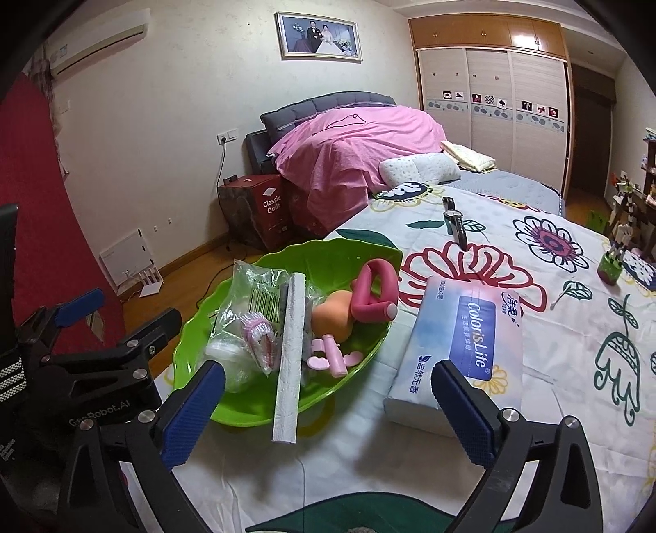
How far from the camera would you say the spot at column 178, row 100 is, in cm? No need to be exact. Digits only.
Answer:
127
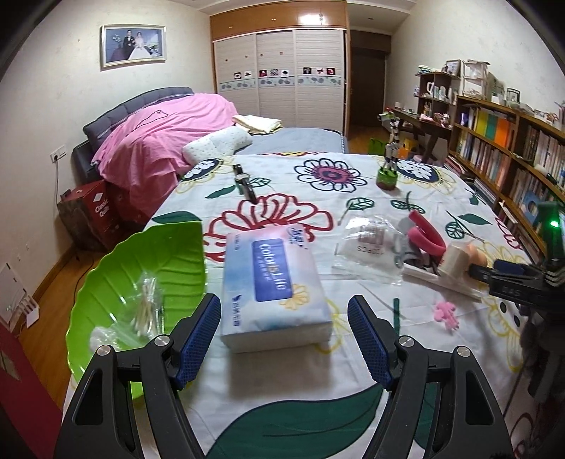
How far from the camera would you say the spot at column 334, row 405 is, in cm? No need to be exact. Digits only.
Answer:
14
